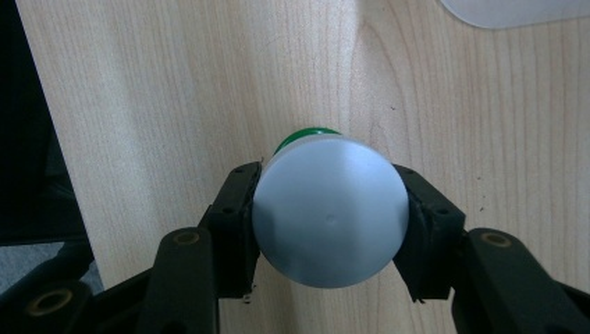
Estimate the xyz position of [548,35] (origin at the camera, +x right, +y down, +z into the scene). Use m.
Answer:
(0.100, -0.052, 0.119)

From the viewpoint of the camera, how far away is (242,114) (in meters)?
0.125

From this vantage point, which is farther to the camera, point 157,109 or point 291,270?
point 157,109

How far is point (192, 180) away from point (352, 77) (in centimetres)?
7.9

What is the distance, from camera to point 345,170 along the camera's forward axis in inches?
2.63

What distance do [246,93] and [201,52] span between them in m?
0.024

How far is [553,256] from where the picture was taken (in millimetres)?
136

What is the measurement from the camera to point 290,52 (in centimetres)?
12.0

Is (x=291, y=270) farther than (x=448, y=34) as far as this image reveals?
No

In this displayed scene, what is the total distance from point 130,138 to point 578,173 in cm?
19.1

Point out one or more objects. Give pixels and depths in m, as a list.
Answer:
- small bottle (330, 217): 0.067 m

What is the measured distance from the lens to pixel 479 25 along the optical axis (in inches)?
4.62

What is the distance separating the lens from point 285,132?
126 mm

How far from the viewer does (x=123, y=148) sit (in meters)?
0.127

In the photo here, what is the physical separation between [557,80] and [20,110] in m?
0.295

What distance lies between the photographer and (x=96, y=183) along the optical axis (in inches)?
5.12

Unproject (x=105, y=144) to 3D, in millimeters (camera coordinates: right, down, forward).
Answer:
(-80, -10, 127)

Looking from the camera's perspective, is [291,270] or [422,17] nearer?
[291,270]
